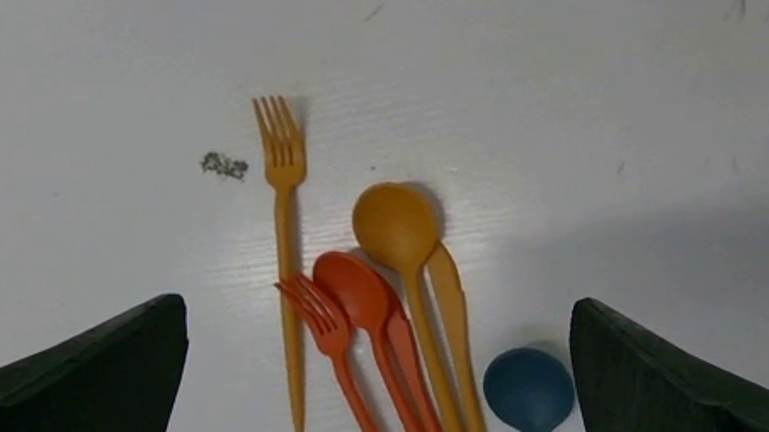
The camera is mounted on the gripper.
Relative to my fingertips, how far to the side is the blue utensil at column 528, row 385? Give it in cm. 6.3 centimeters to the right
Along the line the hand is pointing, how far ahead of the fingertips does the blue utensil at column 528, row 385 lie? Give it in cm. 6.0 centimeters
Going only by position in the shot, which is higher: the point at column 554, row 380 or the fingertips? the fingertips
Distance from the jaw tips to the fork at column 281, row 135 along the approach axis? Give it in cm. 18.2 centimeters
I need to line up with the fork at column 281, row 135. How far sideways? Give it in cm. 5.8 centimeters to the left
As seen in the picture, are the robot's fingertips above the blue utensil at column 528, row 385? yes
